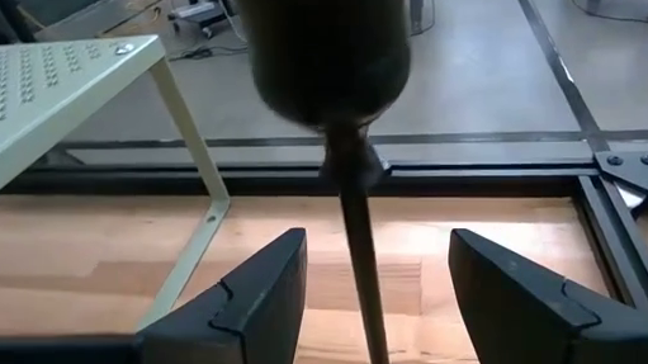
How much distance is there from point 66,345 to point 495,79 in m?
2.380

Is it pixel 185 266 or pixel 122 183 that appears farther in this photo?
pixel 122 183

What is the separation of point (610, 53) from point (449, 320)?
258.1cm

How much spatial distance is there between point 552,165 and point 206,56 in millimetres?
3149

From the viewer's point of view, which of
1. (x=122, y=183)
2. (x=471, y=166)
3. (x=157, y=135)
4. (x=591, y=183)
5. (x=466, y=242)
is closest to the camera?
(x=466, y=242)

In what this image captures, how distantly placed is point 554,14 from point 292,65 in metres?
3.259

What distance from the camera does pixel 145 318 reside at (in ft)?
0.853

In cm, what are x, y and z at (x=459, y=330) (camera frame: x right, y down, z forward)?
(7.2, 7.9, 21.6)

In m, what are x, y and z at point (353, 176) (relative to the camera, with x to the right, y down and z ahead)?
(0.005, -0.001, 0.073)

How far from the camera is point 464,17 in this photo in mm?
2892

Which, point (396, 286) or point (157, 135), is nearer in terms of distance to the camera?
point (396, 286)

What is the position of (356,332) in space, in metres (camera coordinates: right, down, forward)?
(0.018, 0.083, 0.227)

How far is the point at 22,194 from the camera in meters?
0.398

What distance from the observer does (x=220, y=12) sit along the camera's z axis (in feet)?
11.072

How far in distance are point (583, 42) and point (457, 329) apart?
2.711m

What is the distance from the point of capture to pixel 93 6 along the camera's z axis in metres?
4.553

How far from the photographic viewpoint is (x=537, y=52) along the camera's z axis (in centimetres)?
231.0

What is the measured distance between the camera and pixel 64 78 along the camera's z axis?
0.692 ft

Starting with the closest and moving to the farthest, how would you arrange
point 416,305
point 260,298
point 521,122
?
point 260,298
point 416,305
point 521,122

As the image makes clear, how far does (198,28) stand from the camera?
358.0 centimetres

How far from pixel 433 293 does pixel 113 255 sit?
22.9 centimetres

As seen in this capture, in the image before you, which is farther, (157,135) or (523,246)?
(157,135)

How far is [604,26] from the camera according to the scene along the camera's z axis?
243.1 cm
